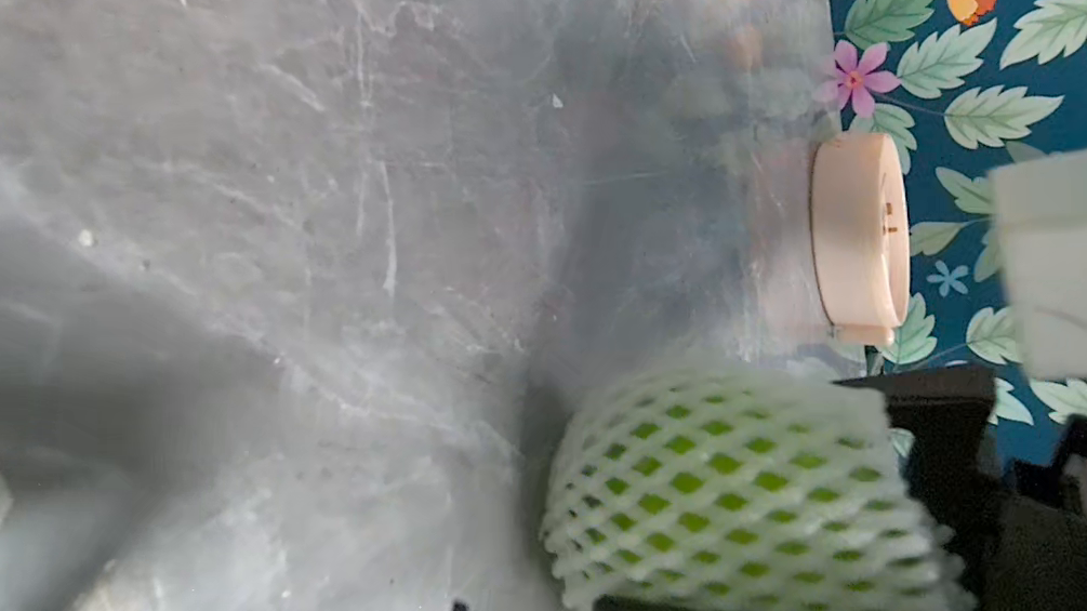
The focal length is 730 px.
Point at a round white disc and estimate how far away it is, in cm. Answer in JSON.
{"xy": [854, 242], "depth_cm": 47.0}
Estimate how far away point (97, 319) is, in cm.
10.9
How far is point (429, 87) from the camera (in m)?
0.174
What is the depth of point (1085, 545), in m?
0.137
